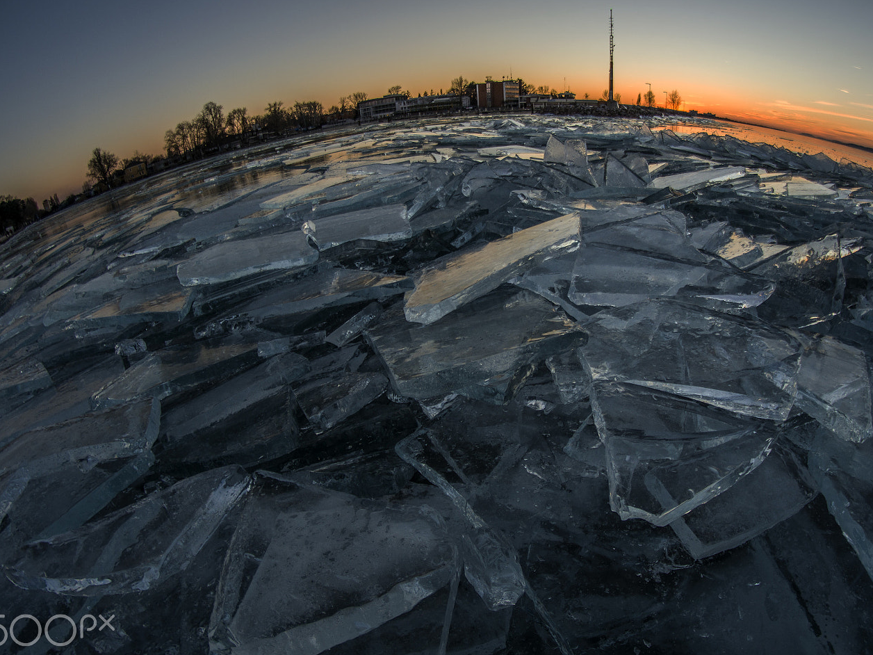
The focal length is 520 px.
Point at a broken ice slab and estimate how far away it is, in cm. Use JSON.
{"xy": [397, 647], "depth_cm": 73.8}
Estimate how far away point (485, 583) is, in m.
0.78
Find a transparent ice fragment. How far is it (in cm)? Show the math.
Location: (320, 582)
Edges: (214, 613), (445, 532)
Span in the image = √((445 − 214)² + (613 − 532)²) = 245 px
Physical span ≈ 36.7 cm
Depth = focal length × physical span ÷ span in the image = 520 × 36.7 ÷ 245 = 77.9 cm
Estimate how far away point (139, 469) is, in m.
1.02
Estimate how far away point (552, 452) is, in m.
1.01
